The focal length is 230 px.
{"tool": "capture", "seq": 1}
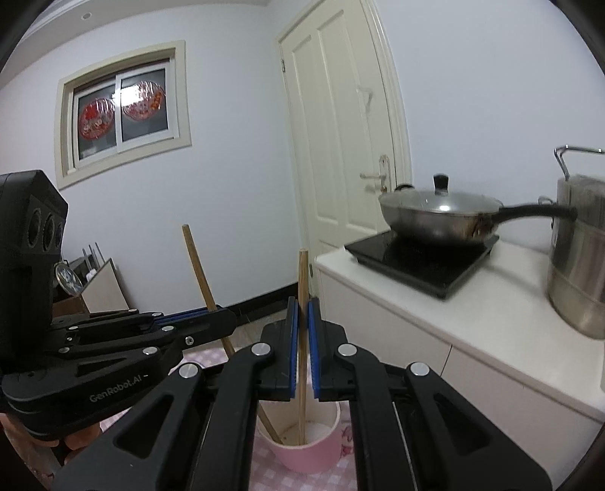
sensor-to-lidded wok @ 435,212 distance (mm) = 370
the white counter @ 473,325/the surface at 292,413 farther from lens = white counter @ 473,325
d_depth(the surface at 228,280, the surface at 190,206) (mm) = 237
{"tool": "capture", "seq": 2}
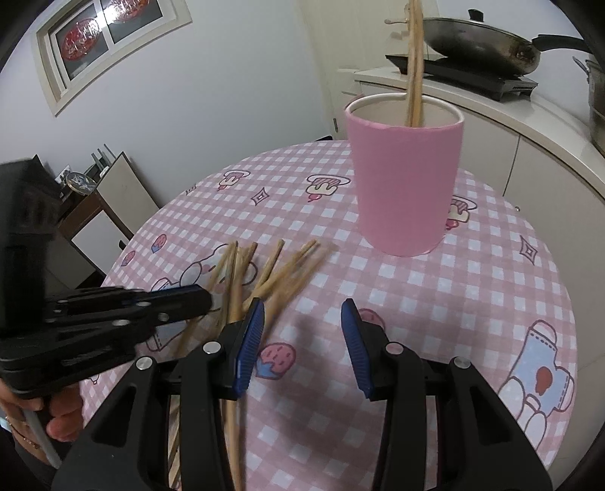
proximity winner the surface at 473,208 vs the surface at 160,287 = surface at 473,208
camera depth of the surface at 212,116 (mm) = 1228
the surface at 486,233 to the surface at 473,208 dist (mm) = 35
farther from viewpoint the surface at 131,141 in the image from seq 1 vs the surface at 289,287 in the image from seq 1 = surface at 289,287 in the image from seq 1
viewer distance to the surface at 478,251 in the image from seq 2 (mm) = 158
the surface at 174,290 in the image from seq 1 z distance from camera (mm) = 1439
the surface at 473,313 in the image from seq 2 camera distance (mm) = 129
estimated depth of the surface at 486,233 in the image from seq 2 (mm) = 166
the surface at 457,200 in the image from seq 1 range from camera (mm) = 459
